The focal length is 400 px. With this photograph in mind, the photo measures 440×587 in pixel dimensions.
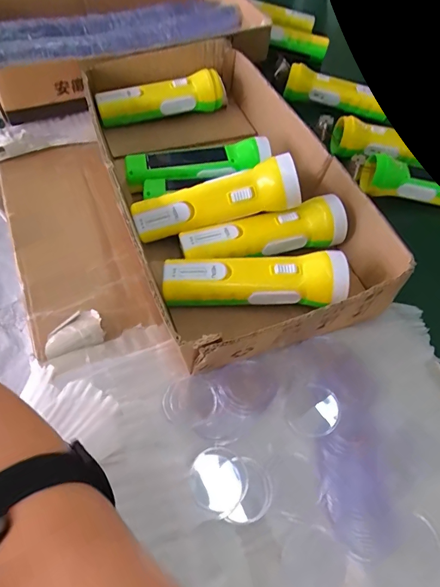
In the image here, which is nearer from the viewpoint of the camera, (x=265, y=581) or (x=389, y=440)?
(x=265, y=581)

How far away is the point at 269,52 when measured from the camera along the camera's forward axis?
62.0cm

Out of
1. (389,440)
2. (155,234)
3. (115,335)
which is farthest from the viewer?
(155,234)

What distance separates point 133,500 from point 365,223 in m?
0.32

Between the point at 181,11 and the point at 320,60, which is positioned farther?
the point at 320,60

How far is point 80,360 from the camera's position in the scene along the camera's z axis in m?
0.35

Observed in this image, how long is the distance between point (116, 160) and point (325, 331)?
0.33 m

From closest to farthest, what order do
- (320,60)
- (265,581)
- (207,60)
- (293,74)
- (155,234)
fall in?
(265,581), (155,234), (207,60), (293,74), (320,60)

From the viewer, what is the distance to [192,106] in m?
0.52

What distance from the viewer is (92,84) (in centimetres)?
48.3

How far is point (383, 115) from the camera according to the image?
600 millimetres

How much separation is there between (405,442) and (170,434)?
0.618 ft

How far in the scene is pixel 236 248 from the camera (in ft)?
1.28

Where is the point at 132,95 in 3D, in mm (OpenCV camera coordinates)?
(-109, -246, 499)

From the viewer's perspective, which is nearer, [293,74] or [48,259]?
[48,259]

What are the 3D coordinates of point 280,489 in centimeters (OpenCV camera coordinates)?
(4.5, 14.8, 30.3)

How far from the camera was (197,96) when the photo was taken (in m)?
0.51

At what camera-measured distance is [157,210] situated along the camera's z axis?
0.39m

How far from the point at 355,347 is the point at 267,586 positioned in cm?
19.9

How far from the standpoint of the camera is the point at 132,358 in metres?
0.35

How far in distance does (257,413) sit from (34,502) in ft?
0.66

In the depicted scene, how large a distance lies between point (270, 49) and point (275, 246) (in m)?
0.40

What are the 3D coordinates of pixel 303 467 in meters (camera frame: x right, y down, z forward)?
(0.064, 0.134, 0.311)
